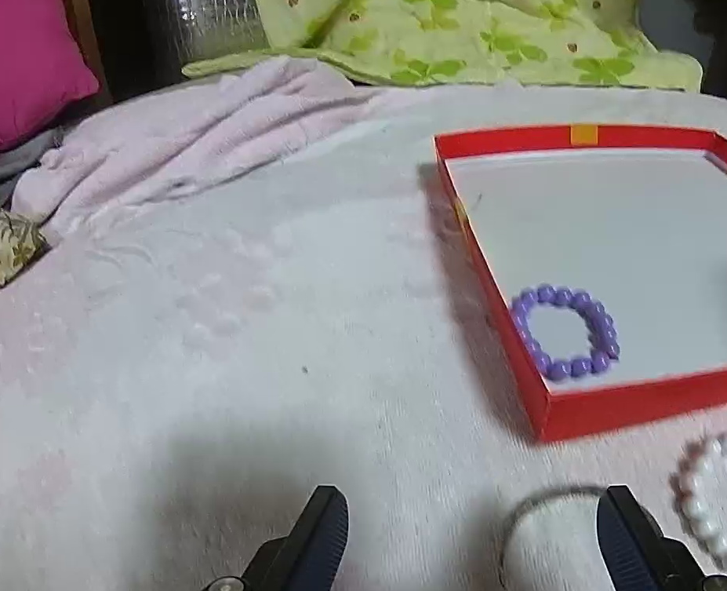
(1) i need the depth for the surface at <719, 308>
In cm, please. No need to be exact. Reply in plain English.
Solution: 21 centimetres from the camera.
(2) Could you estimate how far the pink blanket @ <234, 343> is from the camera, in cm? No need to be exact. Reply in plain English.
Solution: Looks like 26 centimetres.
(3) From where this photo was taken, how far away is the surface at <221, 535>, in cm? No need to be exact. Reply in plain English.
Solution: 17 centimetres.
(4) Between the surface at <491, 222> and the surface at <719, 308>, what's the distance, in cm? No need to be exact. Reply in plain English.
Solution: ~15 centimetres
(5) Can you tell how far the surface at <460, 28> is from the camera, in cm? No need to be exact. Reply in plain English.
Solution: About 70 centimetres from the camera.
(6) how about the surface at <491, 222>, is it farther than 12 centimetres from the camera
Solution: yes
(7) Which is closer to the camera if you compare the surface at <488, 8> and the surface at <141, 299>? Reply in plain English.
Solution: The surface at <141, 299> is in front.
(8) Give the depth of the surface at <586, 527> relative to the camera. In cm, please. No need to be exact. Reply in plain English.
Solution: 15 centimetres, roughly.
